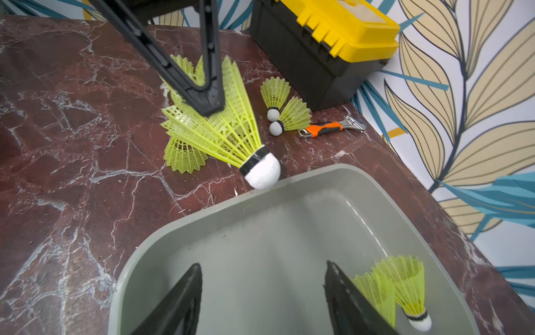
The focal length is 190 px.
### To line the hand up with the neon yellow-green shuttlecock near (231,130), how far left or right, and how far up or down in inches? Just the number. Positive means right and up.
-0.8, 2.0

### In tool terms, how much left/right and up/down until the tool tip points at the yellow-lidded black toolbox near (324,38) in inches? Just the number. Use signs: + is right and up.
4.3, 5.1

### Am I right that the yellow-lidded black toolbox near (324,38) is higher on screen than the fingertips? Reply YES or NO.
YES

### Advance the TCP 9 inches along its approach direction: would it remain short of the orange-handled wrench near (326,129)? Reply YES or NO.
YES

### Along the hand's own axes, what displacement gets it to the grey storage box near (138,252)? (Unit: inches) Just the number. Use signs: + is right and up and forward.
-4.4, -2.0, 2.1

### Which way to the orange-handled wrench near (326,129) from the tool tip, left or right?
right

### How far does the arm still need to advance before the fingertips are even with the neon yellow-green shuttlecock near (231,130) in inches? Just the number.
2.2

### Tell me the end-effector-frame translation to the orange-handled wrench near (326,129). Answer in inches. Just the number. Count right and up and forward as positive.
5.4, -1.2, 13.5

